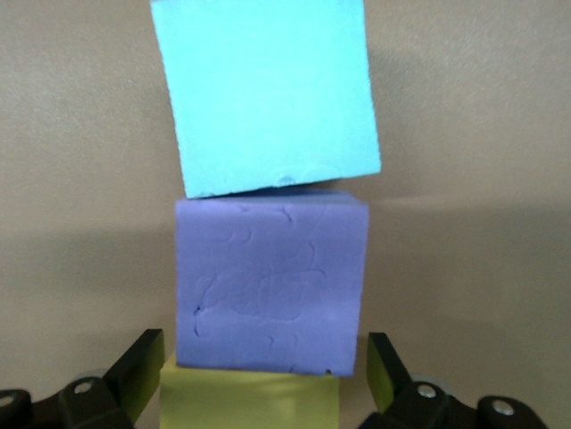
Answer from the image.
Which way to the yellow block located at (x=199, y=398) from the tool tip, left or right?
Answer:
From what I can see, left.
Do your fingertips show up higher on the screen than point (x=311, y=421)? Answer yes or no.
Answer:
Yes.
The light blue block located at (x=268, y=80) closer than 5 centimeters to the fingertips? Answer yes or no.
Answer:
no
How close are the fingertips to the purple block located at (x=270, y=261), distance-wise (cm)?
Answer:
Close to 7.3 centimeters.
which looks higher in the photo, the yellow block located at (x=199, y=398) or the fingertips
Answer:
The fingertips are higher in the photo.
